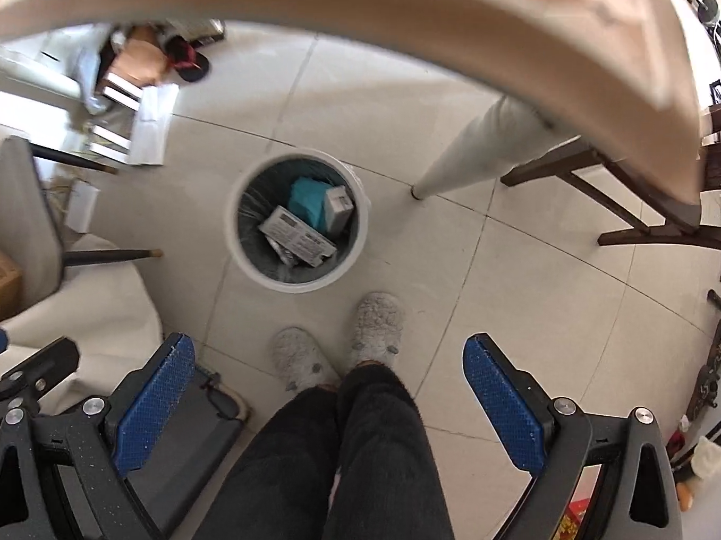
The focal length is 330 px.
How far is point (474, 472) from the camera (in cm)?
76.0
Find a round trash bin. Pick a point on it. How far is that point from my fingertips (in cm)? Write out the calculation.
Where the fingertips would meet: pixel (330, 333), depth ≈ 12.9 cm
Round trash bin: pixel (264, 187), depth ≈ 61.4 cm
Ahead = object depth - fingertip depth = 61.4 - 12.9 = 48.5 cm
Right of the fingertips ≈ -12.1 cm
Down from the fingertips ≈ -14.2 cm
Straight-line distance = sqrt(ahead^2 + right^2 + down^2) = sqrt(48.5^2 + (-12.1)^2 + (-14.2)^2) = 52.0 cm
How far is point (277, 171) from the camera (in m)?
0.600
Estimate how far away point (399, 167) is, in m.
0.786
